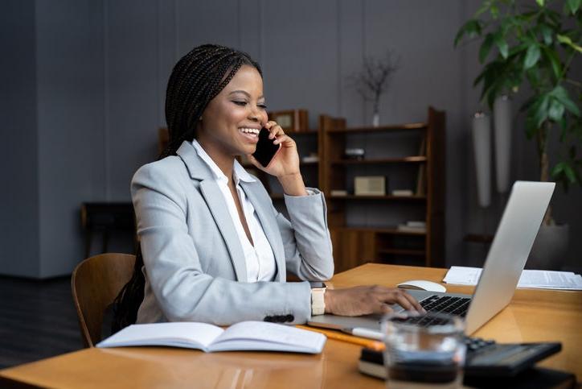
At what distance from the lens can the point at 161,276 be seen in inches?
49.1

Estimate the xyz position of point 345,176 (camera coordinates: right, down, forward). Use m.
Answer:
(0.55, -0.18, 5.90)

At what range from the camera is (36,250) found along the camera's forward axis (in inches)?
266

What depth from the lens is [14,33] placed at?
6.81 meters

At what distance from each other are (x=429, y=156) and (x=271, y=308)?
4.00 meters

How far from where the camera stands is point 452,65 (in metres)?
5.34

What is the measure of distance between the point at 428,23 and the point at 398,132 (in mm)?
1048

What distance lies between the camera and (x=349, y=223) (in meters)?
5.94

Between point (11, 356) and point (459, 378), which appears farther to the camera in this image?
point (11, 356)

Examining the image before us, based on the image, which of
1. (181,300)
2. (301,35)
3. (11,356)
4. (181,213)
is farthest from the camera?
(301,35)

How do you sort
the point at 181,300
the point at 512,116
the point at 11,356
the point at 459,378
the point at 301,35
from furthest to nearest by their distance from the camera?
the point at 301,35 > the point at 512,116 > the point at 11,356 > the point at 181,300 > the point at 459,378

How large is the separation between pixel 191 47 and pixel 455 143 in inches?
135

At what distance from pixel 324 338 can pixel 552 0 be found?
4366 mm

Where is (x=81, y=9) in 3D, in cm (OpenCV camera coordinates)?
(-262, -231, 723)

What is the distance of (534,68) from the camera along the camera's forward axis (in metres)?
3.69

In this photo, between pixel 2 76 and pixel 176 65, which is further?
pixel 2 76

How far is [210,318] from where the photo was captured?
1203 millimetres

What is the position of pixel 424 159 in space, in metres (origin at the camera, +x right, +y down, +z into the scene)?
(1.16, -0.31, 5.04)

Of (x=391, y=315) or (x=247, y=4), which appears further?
(x=247, y=4)

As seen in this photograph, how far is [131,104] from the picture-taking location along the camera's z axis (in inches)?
290

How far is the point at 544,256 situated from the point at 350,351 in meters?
3.31

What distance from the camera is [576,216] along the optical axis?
482cm

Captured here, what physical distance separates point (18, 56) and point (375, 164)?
4.40 m
